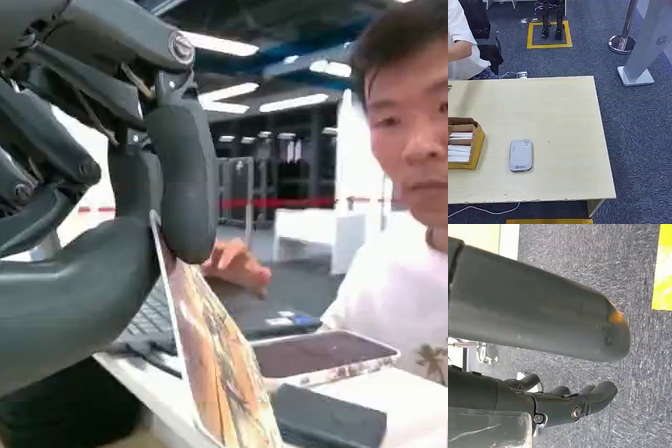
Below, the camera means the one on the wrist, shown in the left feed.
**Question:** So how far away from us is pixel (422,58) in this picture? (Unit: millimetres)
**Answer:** 472 mm

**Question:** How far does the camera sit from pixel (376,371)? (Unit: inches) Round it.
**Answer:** 16 in

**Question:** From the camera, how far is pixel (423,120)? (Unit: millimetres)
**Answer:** 487 mm

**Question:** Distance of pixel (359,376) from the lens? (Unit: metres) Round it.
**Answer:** 0.40 m

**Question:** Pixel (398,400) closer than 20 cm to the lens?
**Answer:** Nope

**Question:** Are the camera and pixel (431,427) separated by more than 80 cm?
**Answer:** Nope

